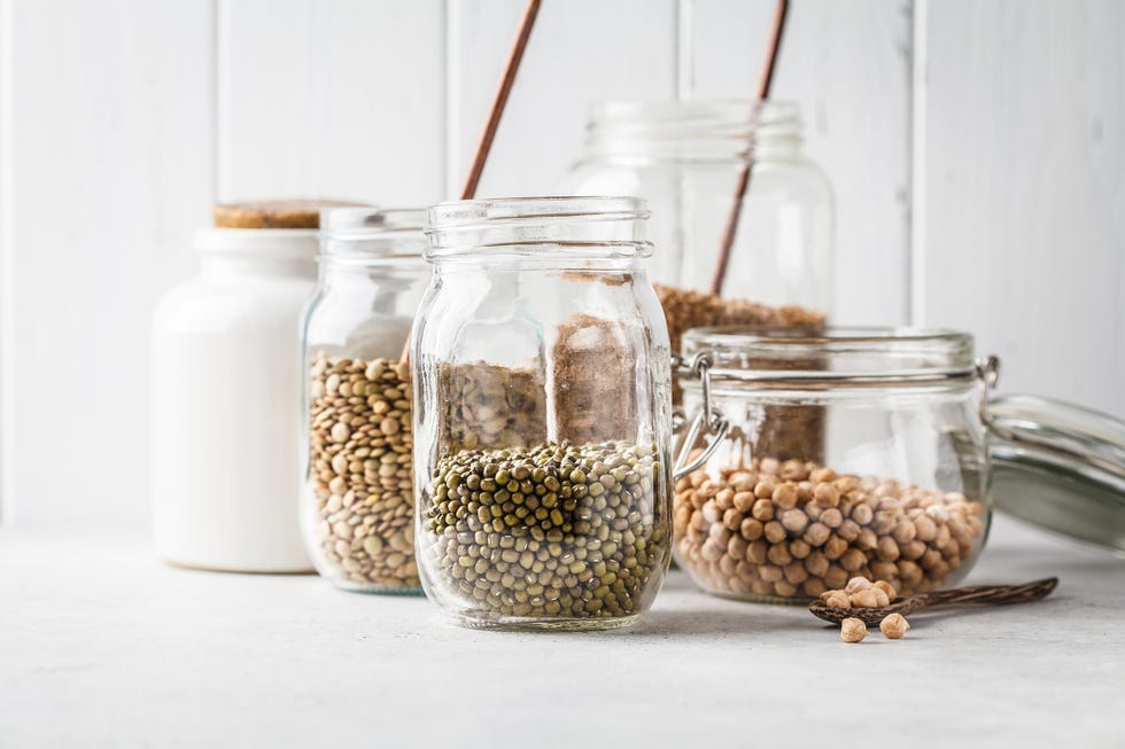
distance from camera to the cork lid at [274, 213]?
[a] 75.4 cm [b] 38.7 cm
a
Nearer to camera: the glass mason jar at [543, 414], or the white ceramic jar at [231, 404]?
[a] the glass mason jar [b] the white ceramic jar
a
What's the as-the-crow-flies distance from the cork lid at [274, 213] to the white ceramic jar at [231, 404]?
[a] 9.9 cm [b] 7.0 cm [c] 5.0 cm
b
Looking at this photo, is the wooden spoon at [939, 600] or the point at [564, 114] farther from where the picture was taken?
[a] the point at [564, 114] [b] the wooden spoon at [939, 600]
a
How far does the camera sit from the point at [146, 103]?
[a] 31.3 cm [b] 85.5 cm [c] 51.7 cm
b
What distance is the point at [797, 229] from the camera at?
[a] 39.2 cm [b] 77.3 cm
b
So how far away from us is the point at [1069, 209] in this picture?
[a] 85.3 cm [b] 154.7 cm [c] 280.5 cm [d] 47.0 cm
a
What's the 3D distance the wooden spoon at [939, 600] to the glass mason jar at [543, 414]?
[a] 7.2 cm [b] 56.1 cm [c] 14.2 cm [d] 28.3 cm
c
